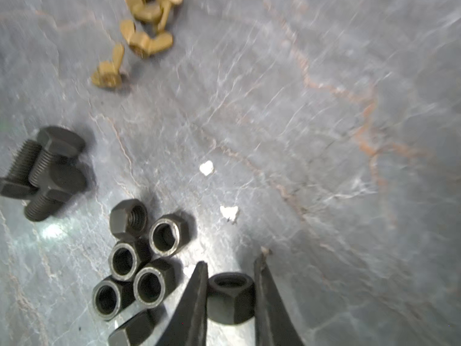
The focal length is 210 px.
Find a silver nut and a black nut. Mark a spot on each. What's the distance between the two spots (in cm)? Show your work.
Silver nut: at (168, 231), depth ~ 13.3 cm
Black nut: at (134, 257), depth ~ 12.3 cm
Gap in the image plane ~ 2.1 cm
Depth gap = 13.3 - 12.3 = 1.0 cm
Distance = sqrt(gap in the image plane**2 + depth gap**2) = sqrt(2.1**2 + 1.0**2) = 2.3 cm
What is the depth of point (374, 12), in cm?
12.6
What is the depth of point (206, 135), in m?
0.138
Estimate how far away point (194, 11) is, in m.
0.157
